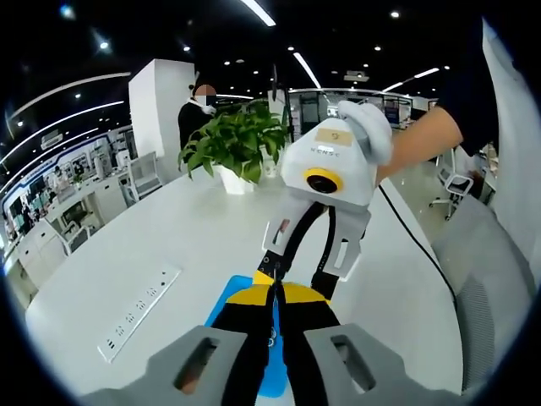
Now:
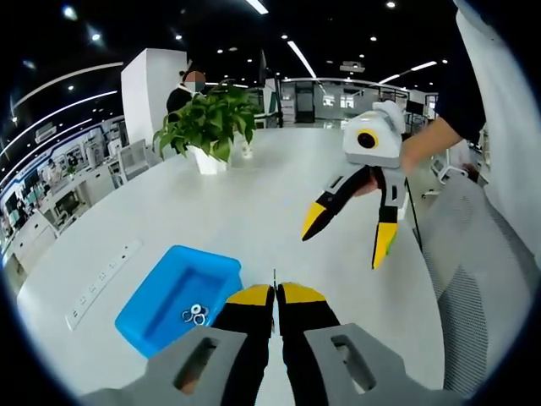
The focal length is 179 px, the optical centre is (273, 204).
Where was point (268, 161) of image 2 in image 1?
hidden
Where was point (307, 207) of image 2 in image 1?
hidden
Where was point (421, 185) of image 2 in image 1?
[427, 193]
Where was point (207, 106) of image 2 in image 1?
[236, 127]
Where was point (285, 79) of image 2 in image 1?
[290, 90]
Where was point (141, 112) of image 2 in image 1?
[150, 124]
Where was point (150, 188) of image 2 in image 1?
[174, 206]
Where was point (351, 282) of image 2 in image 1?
[389, 294]
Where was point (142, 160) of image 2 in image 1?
[151, 172]
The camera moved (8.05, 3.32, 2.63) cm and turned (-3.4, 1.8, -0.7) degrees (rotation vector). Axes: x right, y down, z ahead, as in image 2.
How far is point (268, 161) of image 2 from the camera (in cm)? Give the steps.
Same point in image 1: hidden, so can't triangulate
Estimated depth ≈ 72.5 cm
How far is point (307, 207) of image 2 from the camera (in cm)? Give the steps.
Same point in image 1: hidden, so can't triangulate
Estimated depth ≈ 40.5 cm
